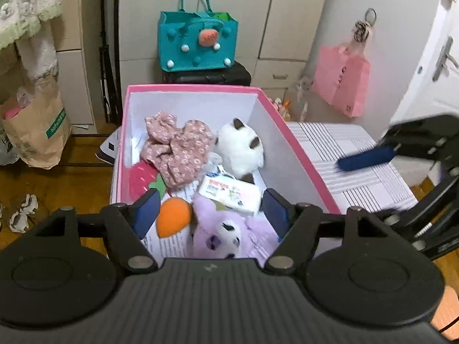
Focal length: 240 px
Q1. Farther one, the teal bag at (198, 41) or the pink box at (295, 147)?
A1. The teal bag

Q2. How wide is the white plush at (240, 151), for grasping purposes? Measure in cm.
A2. Approximately 8 cm

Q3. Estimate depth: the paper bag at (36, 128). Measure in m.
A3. Approximately 0.75 m

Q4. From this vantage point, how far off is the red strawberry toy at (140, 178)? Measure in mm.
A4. Approximately 278 mm

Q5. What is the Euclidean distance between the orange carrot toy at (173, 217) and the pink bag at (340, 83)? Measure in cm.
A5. Approximately 100 cm

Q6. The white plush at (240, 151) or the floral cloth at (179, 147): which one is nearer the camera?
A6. The floral cloth

